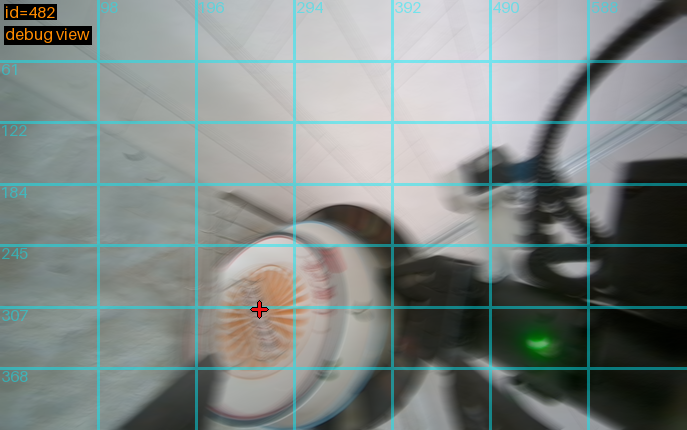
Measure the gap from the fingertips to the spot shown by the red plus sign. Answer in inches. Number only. 7.6
